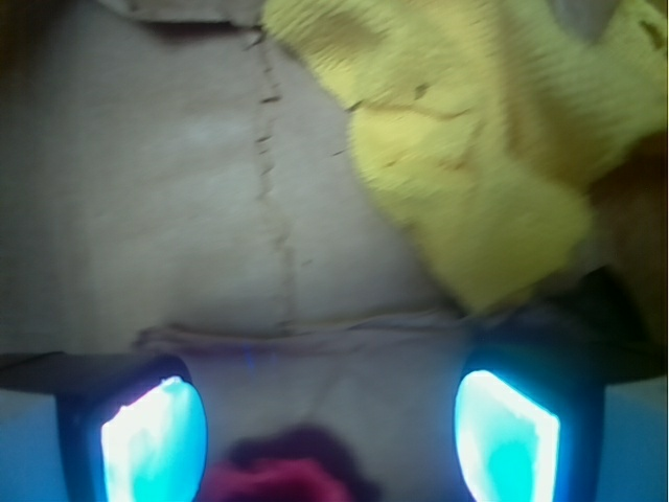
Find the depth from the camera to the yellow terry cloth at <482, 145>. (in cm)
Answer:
8.3 cm
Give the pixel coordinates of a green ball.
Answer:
I don't see a green ball.
